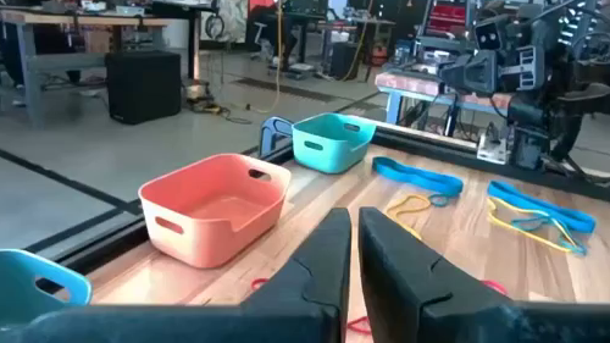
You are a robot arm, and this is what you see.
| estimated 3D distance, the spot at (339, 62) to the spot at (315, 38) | 1.6 ft |
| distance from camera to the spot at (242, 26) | 17.1 ft |
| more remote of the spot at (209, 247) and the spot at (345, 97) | the spot at (345, 97) |
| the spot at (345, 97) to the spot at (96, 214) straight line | 11.2 ft |
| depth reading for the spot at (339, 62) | 17.5 ft |
